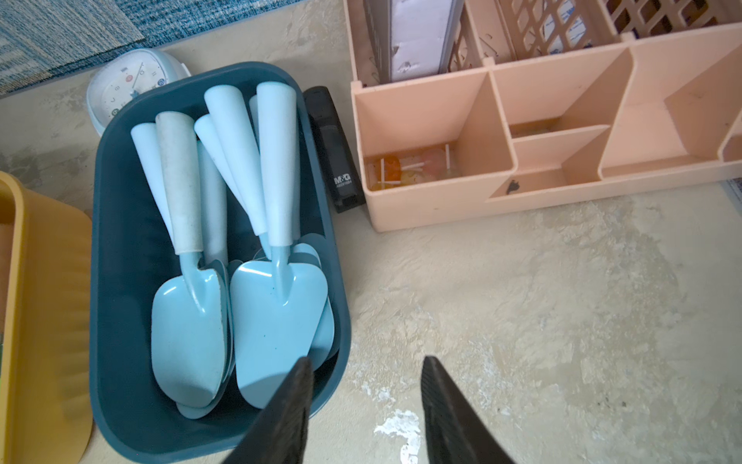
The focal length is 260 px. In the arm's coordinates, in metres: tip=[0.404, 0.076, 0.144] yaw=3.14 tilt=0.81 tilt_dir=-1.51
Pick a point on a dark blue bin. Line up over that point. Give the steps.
Dark blue bin: at (145, 429)
Where the gripper would land: (378, 352)
Gap right in the image ≈ -0.145 m
Gap up in the image ≈ -0.040 m
Image right, in the arm's axes = (cos(yaw), sin(yaw)) = (cos(3.14), sin(3.14)) = (-1.000, 0.002)
Image up, in the arm's axes = (-sin(yaw), cos(yaw)) = (-0.002, -1.000)
Move = gap right · image right + gap up · image up = -0.145 · (-1.000, 0.002) + (-0.040) · (-0.002, -1.000) = (0.145, 0.040) m
Target = tip + move = (0.404, 0.076) + (0.145, 0.040) = (0.549, 0.116) m
Length of the move = √(0.145² + 0.040²) = 0.150 m
Lined up already (within 0.02 m)? 0.150 ≥ 0.02, so no
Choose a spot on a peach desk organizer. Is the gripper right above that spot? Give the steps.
Peach desk organizer: at (616, 116)
Where the gripper would land: (378, 352)
Gap right in the image ≈ 0.154 m
Gap up in the image ≈ 0.135 m
Image right, in the arm's axes = (cos(yaw), sin(yaw)) = (cos(3.14), sin(3.14)) = (-1.000, 0.002)
Image up, in the arm's axes = (-sin(yaw), cos(yaw)) = (-0.002, -1.000)
Move = gap right · image right + gap up · image up = 0.154 · (-1.000, 0.002) + 0.135 · (-0.002, -1.000) = (-0.154, -0.135) m
Target = tip + move = (0.404, 0.076) + (-0.154, -0.135) = (0.250, -0.059) m
Length of the move = √((-0.154)² + (-0.135)²) = 0.205 m
Lined up (within 0.02 m)? 0.205 ≥ 0.02, so no
